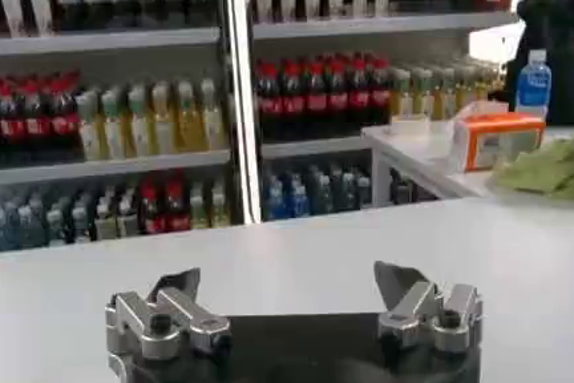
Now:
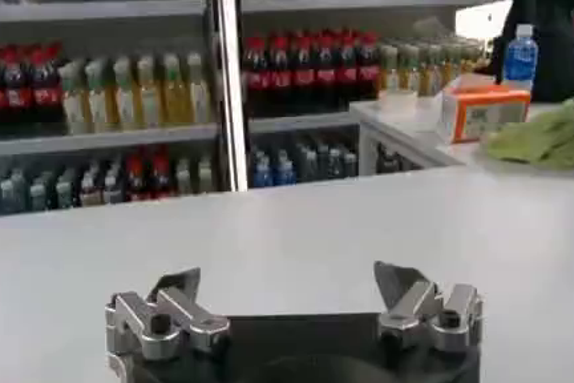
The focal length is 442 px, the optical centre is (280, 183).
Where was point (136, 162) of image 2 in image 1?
[150, 187]
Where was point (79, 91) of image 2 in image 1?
[95, 118]
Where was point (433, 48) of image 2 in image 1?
[446, 71]
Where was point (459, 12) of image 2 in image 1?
[472, 34]
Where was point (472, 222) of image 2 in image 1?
[483, 260]
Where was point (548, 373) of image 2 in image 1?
out of view
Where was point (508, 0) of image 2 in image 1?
[521, 23]
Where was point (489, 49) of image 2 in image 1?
[503, 72]
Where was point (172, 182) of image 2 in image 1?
[185, 207]
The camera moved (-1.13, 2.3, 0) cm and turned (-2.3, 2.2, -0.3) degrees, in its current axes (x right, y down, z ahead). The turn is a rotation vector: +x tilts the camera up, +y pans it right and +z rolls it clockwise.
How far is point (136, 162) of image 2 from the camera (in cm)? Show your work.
Match in image 1: (150, 187)
Lens distortion: small
Without the rotation = (150, 187) rotated by (2.3, -2.2, 0.3) degrees = (131, 168)
Shift in y = 168 - 162 = 6 px, too small to triangulate
Depth ≈ 139.6 cm
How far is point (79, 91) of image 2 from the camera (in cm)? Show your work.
Match in image 1: (95, 118)
Lens distortion: small
Without the rotation = (95, 118) rotated by (2.3, -2.2, 0.3) degrees = (74, 97)
Shift in y = 97 - 91 = 6 px, too small to triangulate
Depth ≈ 126.0 cm
